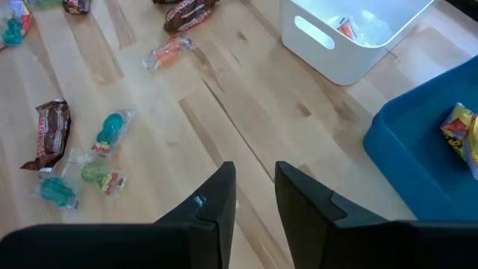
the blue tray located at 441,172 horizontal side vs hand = right
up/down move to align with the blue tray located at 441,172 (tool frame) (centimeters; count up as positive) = -7.4
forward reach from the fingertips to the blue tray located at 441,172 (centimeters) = 13.2
